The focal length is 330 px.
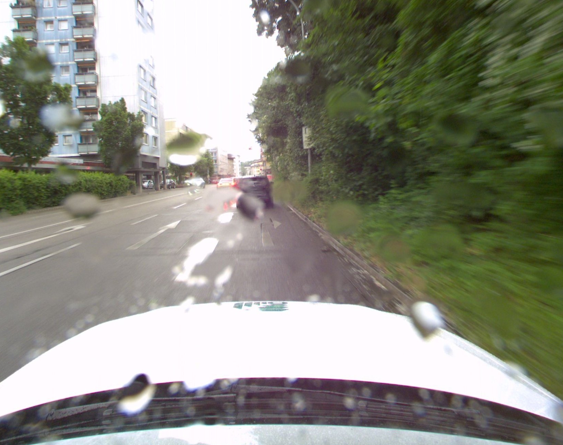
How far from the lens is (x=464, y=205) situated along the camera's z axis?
159 inches

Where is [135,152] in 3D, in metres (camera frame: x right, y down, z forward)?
(-16.14, -7.52, 34.69)

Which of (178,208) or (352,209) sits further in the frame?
(178,208)

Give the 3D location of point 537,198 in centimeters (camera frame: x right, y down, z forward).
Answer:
(224, -24, 313)

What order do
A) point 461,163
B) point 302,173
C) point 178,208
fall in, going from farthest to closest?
point 178,208 → point 302,173 → point 461,163

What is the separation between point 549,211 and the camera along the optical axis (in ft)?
10.3

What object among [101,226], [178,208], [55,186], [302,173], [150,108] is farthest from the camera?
[150,108]

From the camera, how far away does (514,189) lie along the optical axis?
128 inches

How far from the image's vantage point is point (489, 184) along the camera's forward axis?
133 inches

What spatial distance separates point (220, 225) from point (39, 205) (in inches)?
655

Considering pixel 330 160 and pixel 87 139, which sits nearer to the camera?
pixel 330 160

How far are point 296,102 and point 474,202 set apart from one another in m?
8.10

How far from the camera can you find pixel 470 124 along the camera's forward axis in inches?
126

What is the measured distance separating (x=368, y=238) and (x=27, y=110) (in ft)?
75.6

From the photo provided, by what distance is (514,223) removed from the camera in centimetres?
330

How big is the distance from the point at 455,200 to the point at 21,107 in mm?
24883

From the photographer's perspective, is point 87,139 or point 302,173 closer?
point 302,173

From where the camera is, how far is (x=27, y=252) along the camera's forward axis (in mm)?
7020

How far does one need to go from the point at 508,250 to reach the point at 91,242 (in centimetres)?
815

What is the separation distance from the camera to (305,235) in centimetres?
870

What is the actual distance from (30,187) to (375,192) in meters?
20.5

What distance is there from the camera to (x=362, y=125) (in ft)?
17.0

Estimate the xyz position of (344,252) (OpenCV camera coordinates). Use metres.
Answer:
(1.19, 0.54, 6.74)
